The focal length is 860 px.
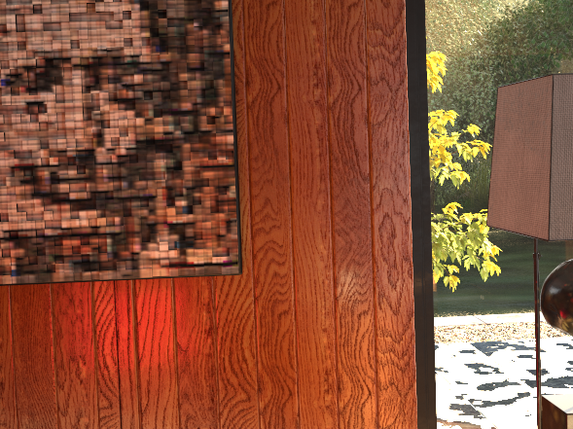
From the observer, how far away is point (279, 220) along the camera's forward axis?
2.54 metres

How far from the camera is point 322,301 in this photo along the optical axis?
8.44 feet

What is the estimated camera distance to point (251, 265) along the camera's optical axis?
2.55m

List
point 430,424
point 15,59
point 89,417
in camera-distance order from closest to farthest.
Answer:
point 15,59
point 89,417
point 430,424

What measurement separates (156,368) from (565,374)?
1271 millimetres

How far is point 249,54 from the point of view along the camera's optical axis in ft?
8.22

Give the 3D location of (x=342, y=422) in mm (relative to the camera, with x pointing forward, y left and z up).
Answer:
(2603, -168, -623)

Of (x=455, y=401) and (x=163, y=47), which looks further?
(x=455, y=401)

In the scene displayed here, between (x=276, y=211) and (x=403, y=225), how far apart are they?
379 millimetres

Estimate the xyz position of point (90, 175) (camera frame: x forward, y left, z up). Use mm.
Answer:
(2421, 554, 110)

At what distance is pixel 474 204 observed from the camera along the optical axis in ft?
8.79

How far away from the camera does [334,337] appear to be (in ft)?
8.48

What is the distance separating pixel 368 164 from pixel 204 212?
0.51 m

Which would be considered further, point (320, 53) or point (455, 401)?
point (455, 401)

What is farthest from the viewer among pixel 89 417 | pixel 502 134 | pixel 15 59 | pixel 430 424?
pixel 430 424

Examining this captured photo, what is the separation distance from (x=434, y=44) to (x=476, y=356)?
0.97m

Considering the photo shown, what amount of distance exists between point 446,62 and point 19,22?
1262mm

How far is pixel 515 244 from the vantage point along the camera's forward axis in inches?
106

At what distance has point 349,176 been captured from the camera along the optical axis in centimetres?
255

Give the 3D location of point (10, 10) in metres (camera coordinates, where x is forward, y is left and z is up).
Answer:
(2.37, 0.77, 0.57)

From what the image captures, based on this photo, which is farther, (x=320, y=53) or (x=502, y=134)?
(x=320, y=53)

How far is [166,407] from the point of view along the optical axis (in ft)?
8.37

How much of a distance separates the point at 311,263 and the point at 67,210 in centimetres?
73
